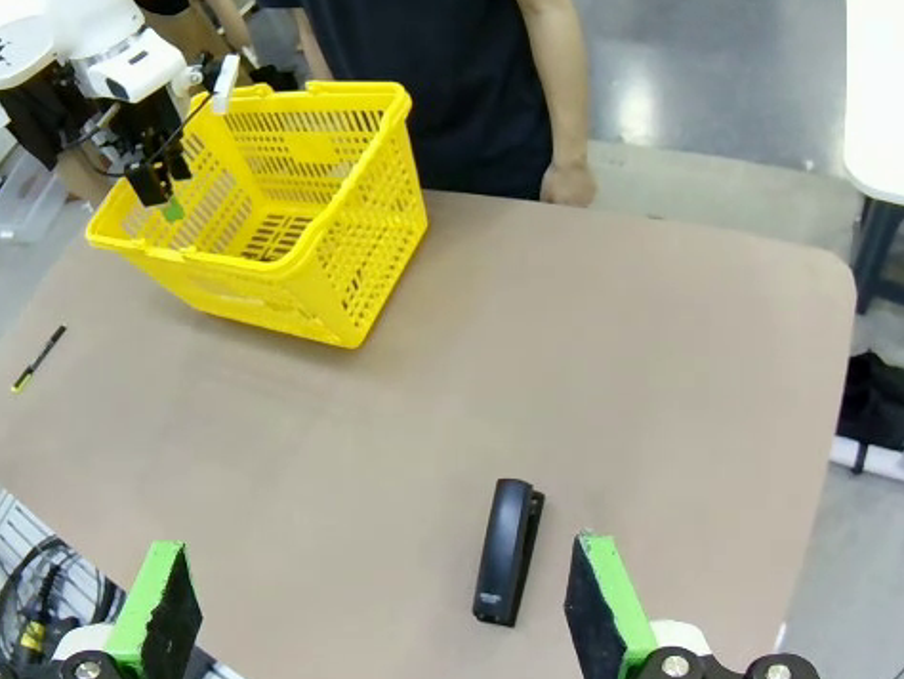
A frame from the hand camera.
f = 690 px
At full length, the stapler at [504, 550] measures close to 11.6 cm.
